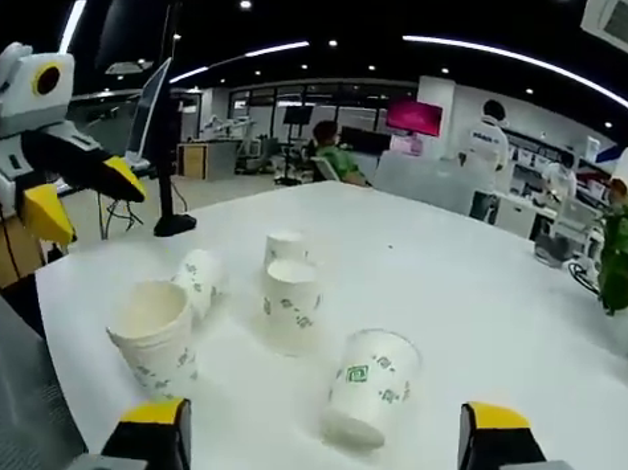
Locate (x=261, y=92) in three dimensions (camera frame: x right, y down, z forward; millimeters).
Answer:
(-1068, -2953, 5123)

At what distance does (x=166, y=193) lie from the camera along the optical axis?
716 mm

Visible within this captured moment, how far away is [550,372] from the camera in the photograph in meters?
0.241

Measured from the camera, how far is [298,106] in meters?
4.267

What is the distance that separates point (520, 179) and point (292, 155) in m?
4.144

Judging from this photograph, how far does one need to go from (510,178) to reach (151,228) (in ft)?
10.164

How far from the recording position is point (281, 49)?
12.986 feet

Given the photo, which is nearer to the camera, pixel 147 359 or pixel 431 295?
pixel 147 359

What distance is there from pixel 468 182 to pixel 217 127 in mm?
4933

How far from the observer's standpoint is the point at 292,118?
4365 mm

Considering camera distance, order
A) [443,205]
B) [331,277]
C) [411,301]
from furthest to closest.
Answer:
[443,205] > [331,277] > [411,301]

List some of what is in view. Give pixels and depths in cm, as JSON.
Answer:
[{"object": "upright cup", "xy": [153, 334], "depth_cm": 15.6}]

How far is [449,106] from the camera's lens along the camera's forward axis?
13.779 feet

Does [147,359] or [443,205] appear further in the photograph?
[443,205]

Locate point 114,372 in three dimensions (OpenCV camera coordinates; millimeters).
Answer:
(-208, 133, 207)

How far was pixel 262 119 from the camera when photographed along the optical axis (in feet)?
17.181

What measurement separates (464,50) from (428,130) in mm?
1980

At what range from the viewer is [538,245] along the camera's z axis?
66.1cm
